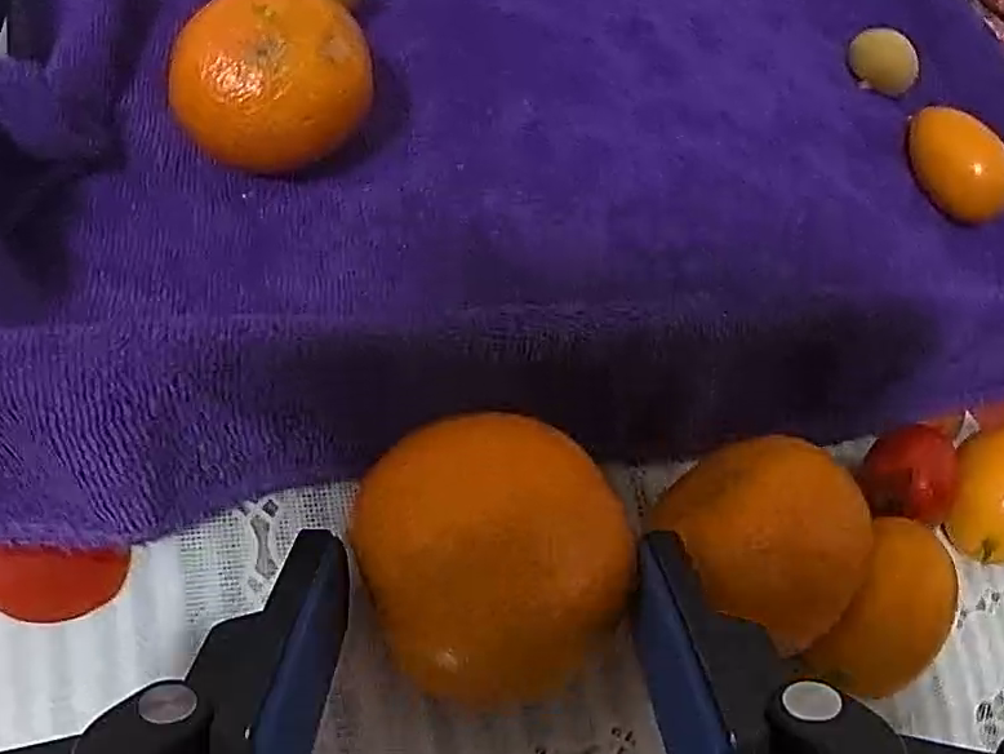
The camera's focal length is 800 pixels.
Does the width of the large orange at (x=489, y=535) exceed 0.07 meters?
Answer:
no
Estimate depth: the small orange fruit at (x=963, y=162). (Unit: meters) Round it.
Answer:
About 0.21 meters.
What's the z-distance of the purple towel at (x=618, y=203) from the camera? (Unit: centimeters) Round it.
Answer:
Somewhere near 18 centimeters.
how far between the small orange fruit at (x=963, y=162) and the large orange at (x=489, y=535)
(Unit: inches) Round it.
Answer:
Approximately 8 inches.
